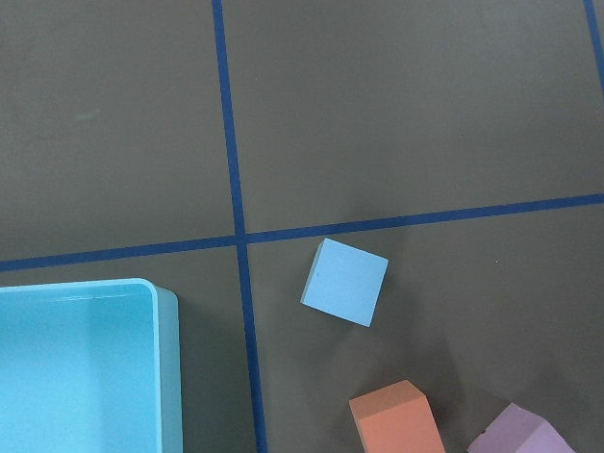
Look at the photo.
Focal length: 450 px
* **dist the surface at (343, 389) to the surface at (266, 317) (millimetres):** 100
* **the surface at (341, 430) camera depth (millimetres):** 423
* **distance camera to the surface at (266, 317) (millimetres):** 434
* **the surface at (341, 430) distance from the surface at (97, 101) (millimetres):** 406
* **spatial distance the surface at (211, 58) to the surface at (209, 189) (millimetres):** 139
* **the surface at (343, 389) depth (from camera) (millimetres):** 427
